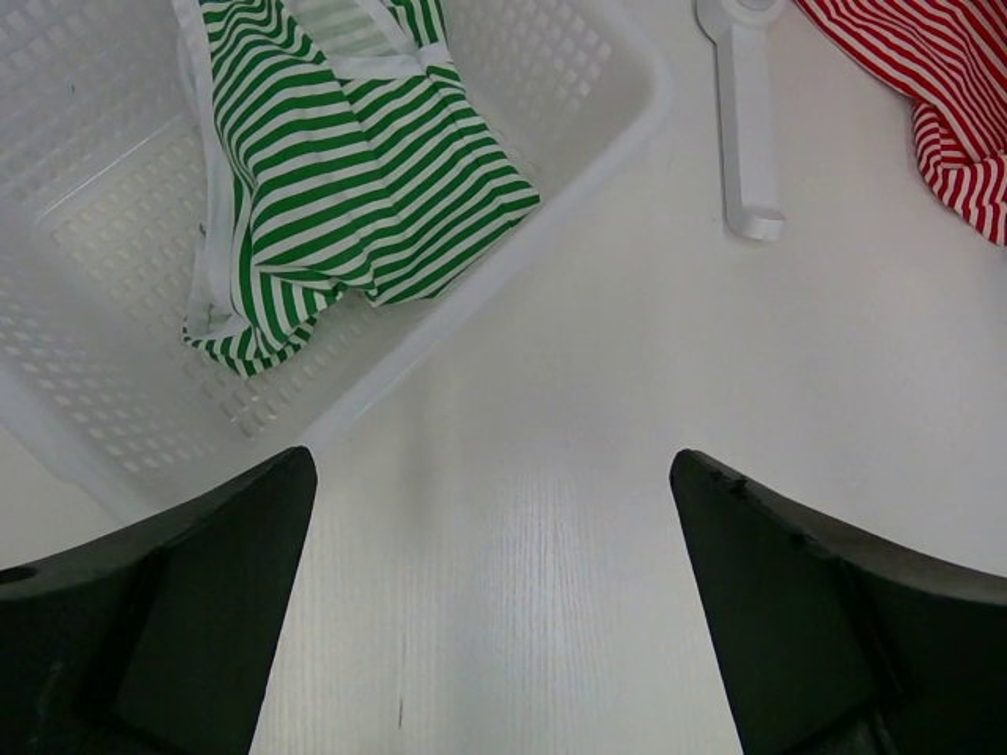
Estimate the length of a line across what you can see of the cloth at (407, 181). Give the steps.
Actual size ~ 15.5 cm
Edges: (208, 188), (522, 177)
Apparent size = sqrt((522 - 208)**2 + (188 - 177)**2) = 314 px
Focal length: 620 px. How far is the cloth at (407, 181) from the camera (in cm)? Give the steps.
Depth = focal length * actual size / apparent size = 620 * 15.5 / 314 = 30.6 cm
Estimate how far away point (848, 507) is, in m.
0.408
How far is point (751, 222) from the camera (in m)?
0.408
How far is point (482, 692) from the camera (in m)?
0.354
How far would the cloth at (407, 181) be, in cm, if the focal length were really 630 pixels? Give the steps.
Depth = focal length * actual size / apparent size = 630 * 15.5 / 314 = 31.1 cm
